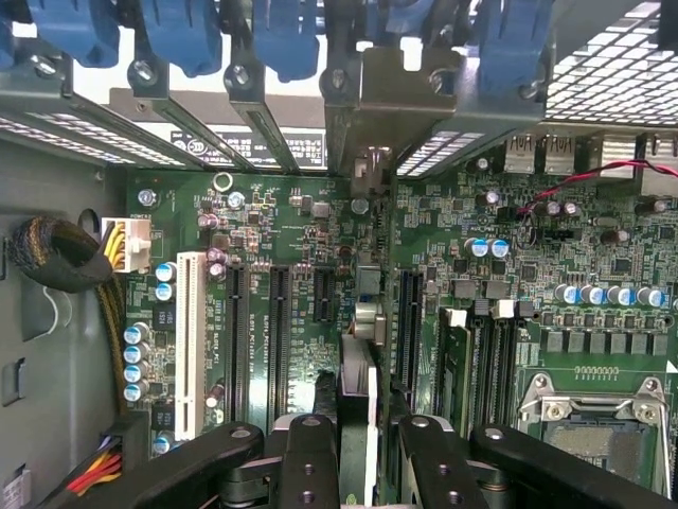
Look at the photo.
**Question:** I need the actual distance from the CPU socket at (587,407) to the surface at (90,232), not the on-screen one.
**Answer:** 0.247 m

**Question:** Seen from the camera, which is farther off, the surface at (307,102) or the CPU socket at (587,407)?
**Answer:** The CPU socket at (587,407)

**Question:** How far is the surface at (360,146) from the surface at (103,46)?
**Answer:** 0.072 m

**Question:** What's the straight distance from the surface at (307,102) over to the surface at (603,461)?
**Answer:** 0.224 m

**Question:** please estimate depth for the surface at (360,146)
**Answer:** 0.128 m

**Question:** Determine the distance from the surface at (614,271) to the surface at (632,350).
**Answer:** 0.038 m

**Question:** Please report the distance between the lens and the surface at (614,271).
**Answer:** 0.201 m

